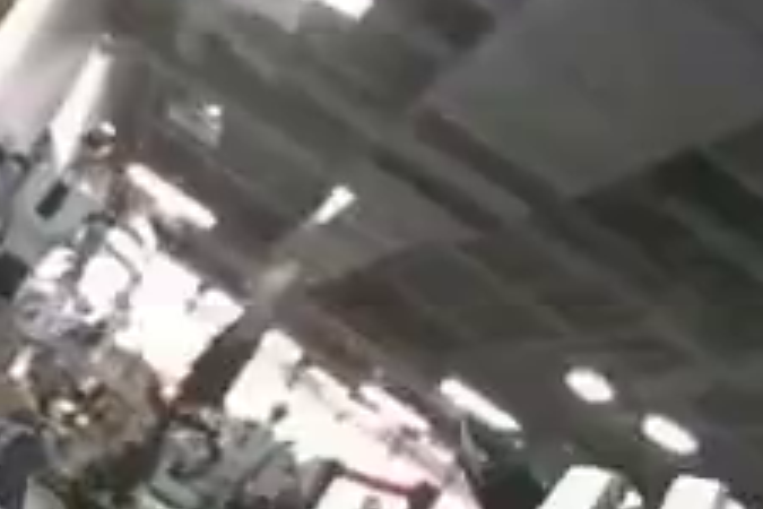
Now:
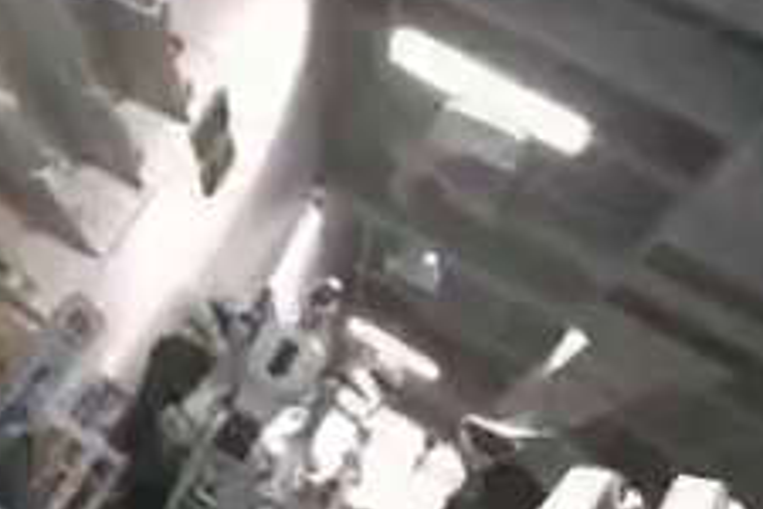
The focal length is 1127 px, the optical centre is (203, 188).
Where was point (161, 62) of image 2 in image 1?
out of view
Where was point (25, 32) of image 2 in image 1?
out of view
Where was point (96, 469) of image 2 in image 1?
out of view
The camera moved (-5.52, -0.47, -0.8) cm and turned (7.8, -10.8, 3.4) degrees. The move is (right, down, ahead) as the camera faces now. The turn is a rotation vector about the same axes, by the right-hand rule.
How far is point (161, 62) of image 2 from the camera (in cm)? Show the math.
Same point in image 1: out of view, so can't triangulate
Depth by eye ≈ 406.0 cm
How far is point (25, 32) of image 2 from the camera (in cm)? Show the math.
Same point in image 1: out of view, so can't triangulate
Depth by eye ≈ 335.2 cm
